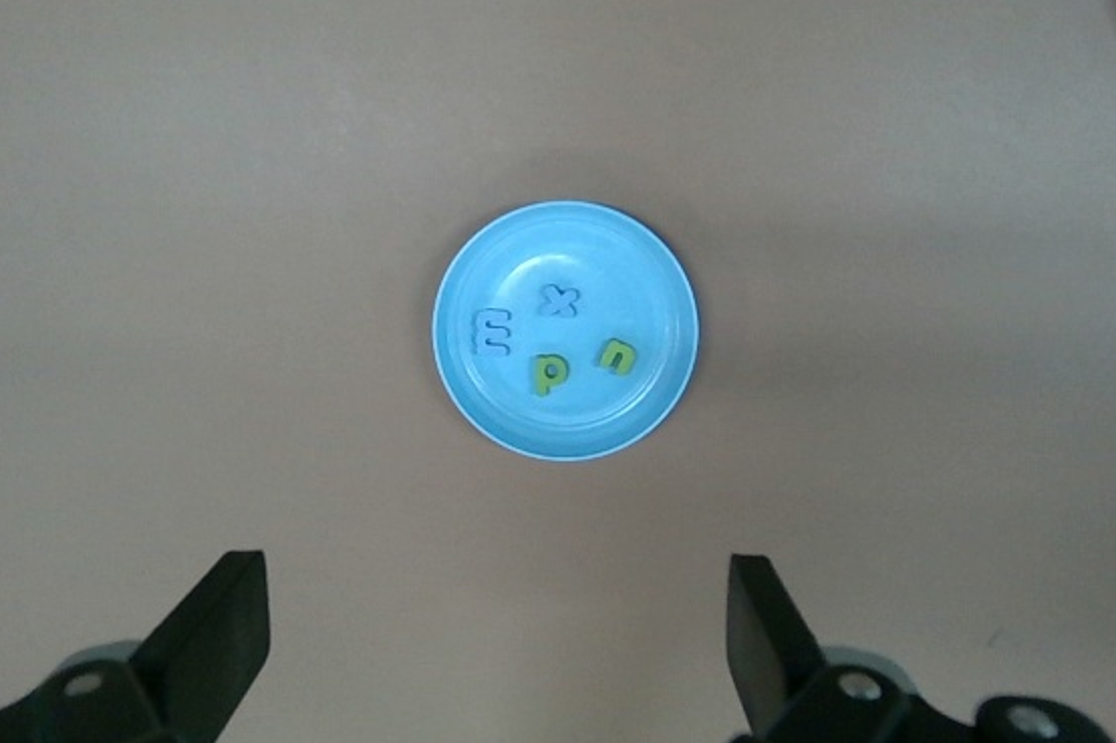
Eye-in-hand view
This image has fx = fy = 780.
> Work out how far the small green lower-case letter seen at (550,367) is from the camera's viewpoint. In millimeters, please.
Estimated at 612 mm.
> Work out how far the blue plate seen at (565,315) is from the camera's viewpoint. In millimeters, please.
Estimated at 607 mm.
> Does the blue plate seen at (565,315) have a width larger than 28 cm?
No
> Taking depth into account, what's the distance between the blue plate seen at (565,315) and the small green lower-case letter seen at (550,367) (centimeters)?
Somewhere around 4.3 cm.
